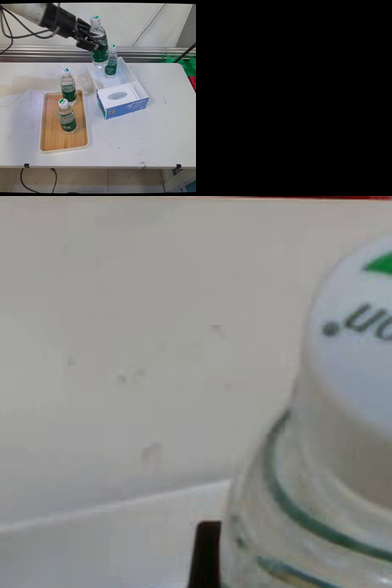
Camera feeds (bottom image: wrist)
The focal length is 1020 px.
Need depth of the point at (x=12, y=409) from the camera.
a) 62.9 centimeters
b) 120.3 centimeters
a
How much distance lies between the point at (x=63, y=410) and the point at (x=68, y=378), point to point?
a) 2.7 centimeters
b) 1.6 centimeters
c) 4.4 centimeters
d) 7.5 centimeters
a
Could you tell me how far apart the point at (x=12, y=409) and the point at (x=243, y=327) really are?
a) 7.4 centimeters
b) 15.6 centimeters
b
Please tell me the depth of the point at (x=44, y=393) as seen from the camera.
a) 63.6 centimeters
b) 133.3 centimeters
a
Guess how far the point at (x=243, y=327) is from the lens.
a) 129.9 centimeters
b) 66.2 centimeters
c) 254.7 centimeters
b
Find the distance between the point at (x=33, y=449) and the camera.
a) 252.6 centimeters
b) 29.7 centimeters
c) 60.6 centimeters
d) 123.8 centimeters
c
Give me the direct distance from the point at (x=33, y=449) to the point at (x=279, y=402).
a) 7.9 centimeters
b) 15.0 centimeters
b
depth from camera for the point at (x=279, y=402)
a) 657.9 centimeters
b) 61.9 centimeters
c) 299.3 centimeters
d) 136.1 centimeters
b
